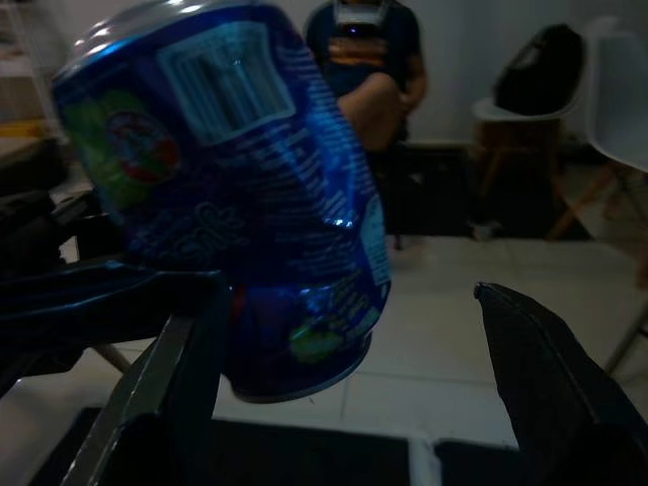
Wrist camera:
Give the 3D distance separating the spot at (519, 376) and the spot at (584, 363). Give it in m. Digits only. 0.013
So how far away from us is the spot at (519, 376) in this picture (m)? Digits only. 0.084
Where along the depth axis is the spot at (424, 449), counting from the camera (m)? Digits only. 0.868
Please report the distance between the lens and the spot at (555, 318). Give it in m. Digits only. 0.086
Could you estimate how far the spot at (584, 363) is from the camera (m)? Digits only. 0.075
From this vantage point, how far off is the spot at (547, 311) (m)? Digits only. 0.089
